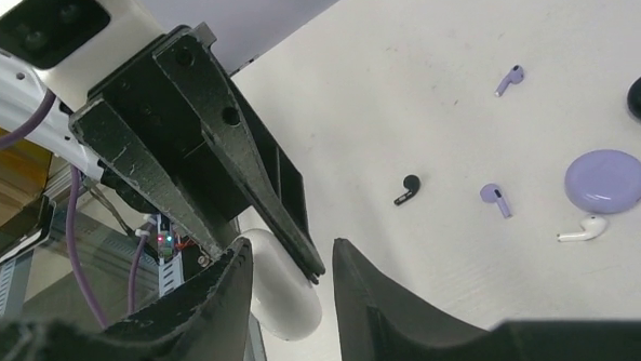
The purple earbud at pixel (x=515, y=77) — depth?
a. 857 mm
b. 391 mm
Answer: b
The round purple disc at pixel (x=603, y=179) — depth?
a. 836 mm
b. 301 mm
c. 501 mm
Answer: b
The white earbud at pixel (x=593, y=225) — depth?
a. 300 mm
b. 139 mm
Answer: a
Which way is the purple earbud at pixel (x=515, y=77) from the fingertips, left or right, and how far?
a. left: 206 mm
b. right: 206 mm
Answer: b
